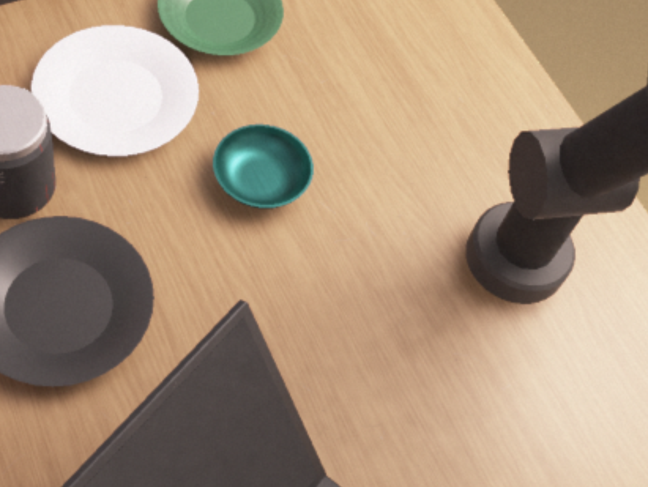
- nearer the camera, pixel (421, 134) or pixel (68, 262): pixel (68, 262)
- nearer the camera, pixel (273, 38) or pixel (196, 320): pixel (196, 320)
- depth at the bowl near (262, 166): 43 in
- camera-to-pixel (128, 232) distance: 40 in
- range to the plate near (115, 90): 43 in
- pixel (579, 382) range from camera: 40 in
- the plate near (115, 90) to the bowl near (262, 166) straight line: 7 in
